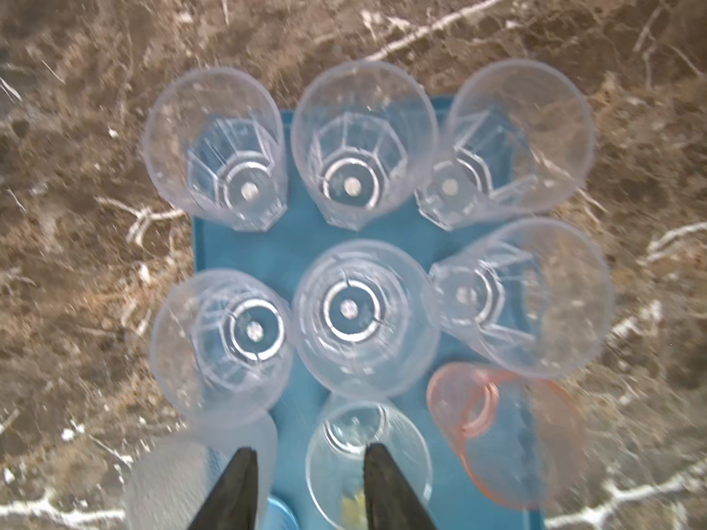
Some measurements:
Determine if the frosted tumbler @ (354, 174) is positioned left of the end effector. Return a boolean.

false

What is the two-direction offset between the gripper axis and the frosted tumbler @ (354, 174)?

right 3.5 cm, up 4.4 cm

